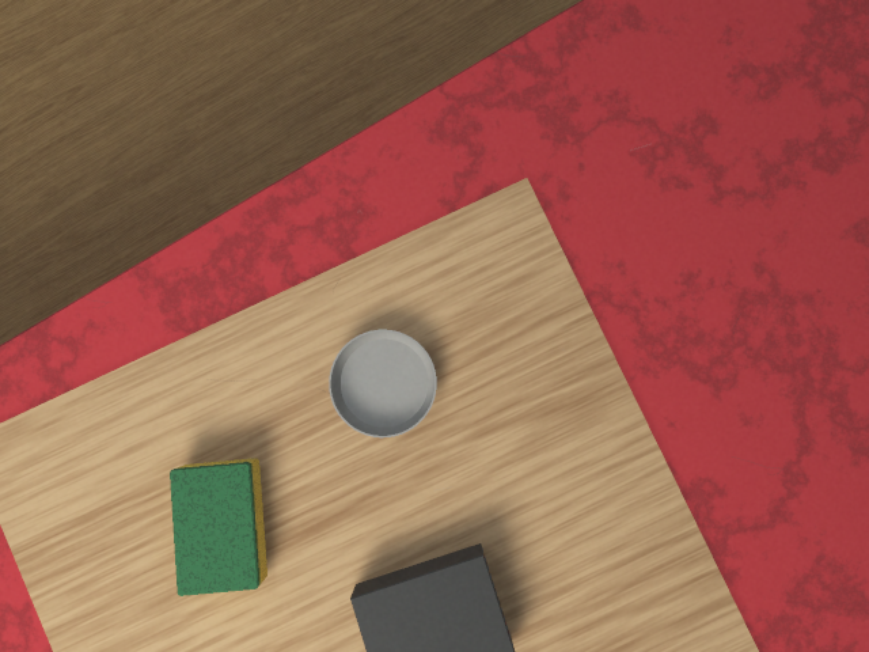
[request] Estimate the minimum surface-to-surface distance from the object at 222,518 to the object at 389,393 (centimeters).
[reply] 7
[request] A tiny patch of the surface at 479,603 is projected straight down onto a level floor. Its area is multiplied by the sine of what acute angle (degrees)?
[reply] 90
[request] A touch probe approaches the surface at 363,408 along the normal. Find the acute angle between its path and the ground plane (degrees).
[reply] 90
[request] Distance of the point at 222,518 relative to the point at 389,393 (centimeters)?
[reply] 15
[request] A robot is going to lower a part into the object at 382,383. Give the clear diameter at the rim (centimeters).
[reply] 8
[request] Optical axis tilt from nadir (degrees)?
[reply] 4
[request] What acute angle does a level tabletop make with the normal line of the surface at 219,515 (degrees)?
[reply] 90
